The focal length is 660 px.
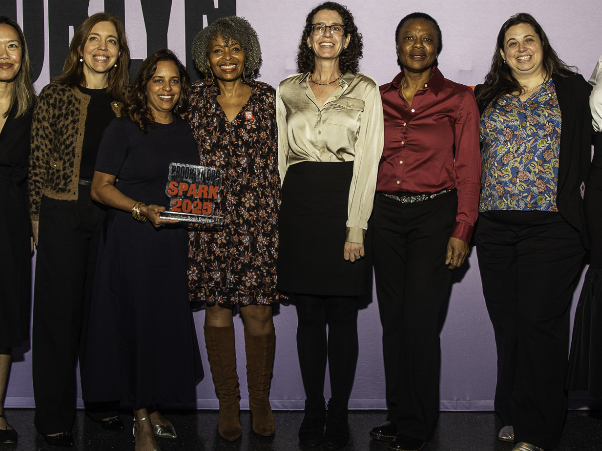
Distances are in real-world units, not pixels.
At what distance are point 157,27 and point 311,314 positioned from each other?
179 cm

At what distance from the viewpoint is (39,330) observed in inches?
125

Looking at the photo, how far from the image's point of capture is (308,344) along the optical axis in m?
3.19

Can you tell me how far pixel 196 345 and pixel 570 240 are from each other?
177cm

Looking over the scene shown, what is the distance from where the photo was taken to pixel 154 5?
357cm

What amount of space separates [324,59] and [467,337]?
1.74 meters

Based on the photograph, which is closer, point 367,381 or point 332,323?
point 332,323

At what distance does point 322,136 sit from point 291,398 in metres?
1.57

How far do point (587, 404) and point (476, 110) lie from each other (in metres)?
1.83

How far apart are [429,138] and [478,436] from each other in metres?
1.54

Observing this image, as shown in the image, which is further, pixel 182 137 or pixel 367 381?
pixel 367 381

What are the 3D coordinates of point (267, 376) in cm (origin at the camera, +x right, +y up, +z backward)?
(-16, -74, -331)

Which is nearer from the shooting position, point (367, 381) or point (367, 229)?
point (367, 229)

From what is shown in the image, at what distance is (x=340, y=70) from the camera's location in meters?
3.18

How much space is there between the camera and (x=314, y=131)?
9.87ft

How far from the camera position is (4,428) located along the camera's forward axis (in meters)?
3.33

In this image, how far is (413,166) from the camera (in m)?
2.97

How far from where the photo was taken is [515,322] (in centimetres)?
321

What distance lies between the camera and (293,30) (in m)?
3.59

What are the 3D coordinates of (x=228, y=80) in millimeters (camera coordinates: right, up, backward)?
(-344, 692, -3084)

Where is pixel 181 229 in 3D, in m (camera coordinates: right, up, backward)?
(-0.55, -0.02, -3.03)
